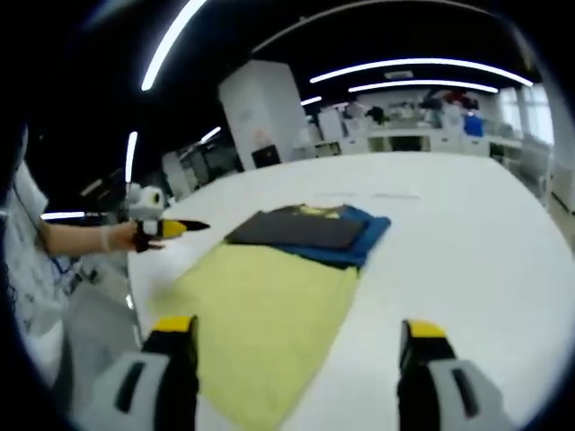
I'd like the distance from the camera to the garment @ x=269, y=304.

Roughly 244 millimeters.

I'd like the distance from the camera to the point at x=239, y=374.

Roughly 157 millimeters.

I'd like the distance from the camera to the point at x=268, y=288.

Roughly 273 millimeters.

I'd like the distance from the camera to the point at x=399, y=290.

Roughly 202 millimeters.

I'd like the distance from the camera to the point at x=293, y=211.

Roughly 487 millimeters.

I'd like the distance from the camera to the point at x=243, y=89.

Roughly 2372 millimeters.

